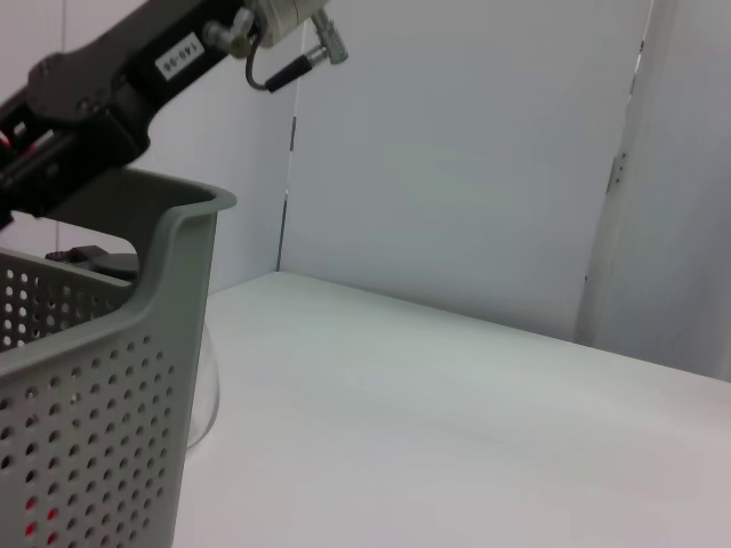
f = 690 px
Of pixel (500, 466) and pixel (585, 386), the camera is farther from pixel (585, 386).
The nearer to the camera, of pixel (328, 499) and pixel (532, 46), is pixel (328, 499).
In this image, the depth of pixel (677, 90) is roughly 77 centimeters.
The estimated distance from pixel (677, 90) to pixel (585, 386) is 34 centimeters.
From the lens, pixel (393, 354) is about 70 centimeters away.
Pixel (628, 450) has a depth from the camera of 56 centimeters.
